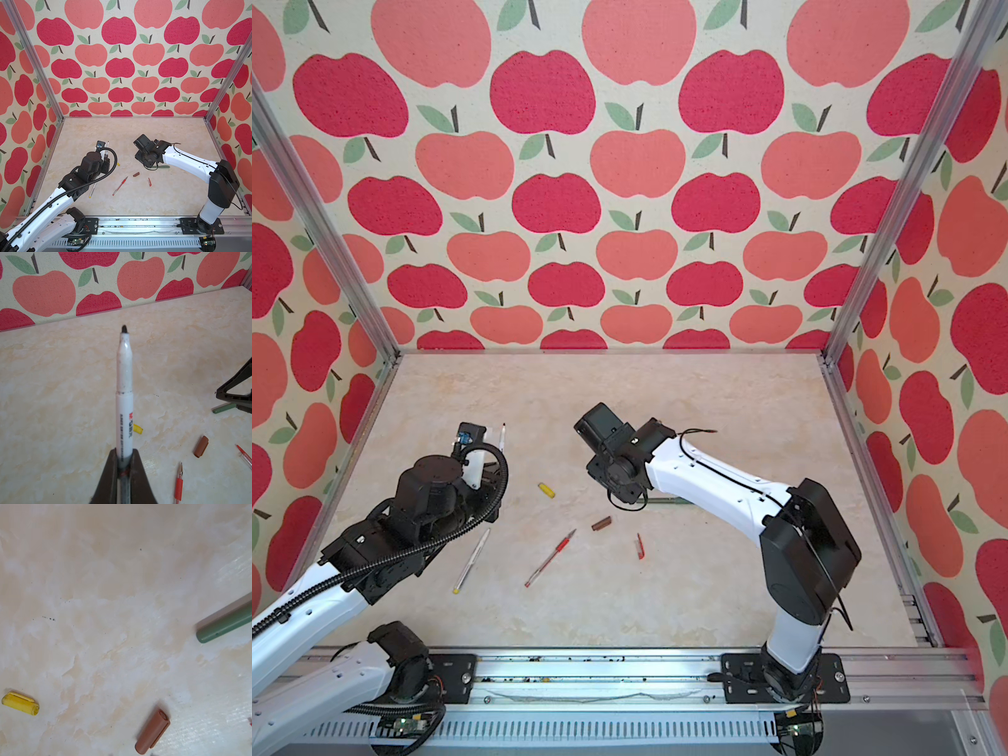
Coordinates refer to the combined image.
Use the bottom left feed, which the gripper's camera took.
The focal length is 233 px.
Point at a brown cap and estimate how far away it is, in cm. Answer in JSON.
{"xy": [153, 730], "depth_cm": 19.6}
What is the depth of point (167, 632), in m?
0.184
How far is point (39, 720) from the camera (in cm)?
25.3
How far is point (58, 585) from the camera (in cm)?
21.2
